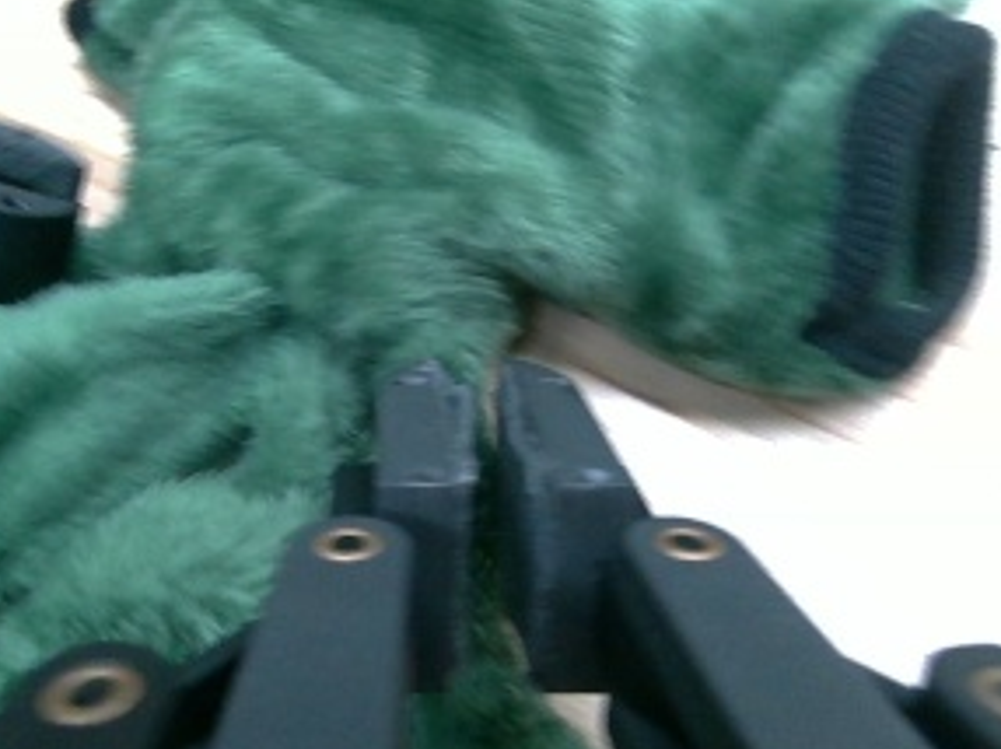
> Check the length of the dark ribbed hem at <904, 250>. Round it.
Roughly 5 cm at its longest.
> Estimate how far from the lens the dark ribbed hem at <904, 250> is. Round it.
Approximately 10 cm.
